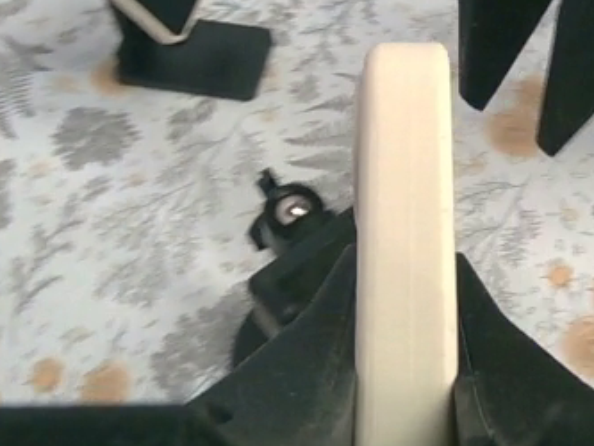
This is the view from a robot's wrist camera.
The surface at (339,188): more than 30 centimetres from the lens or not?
Yes
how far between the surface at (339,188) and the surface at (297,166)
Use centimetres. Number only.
3.7
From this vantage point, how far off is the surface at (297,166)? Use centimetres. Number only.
57.0
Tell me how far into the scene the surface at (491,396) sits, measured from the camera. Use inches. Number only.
3.1
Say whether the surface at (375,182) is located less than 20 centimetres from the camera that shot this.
Yes
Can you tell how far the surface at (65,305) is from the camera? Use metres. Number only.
0.537
